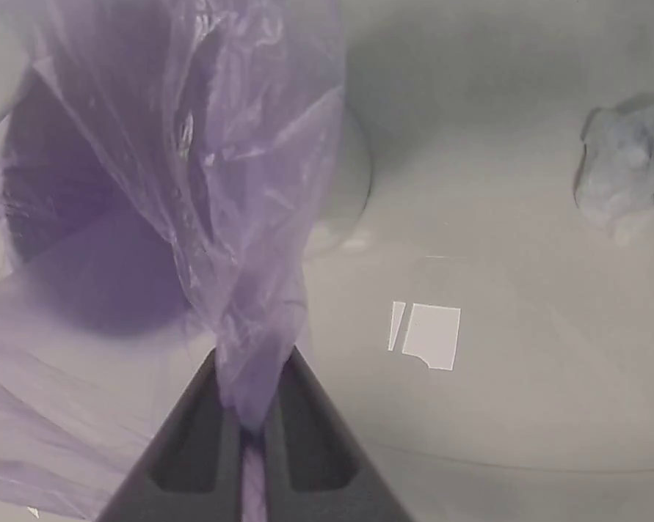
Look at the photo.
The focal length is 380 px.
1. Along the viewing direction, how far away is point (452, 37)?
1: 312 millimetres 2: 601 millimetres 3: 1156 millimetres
1
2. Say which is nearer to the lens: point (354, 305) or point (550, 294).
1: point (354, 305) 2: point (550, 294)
2
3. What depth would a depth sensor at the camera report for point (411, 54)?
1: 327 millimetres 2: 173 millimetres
1
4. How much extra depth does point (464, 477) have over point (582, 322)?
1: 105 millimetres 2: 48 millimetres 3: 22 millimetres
2
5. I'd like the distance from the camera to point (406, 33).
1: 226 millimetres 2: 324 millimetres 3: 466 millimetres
2
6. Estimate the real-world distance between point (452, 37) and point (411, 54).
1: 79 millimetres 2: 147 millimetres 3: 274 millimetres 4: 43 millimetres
4
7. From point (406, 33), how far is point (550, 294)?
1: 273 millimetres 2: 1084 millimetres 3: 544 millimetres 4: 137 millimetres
1
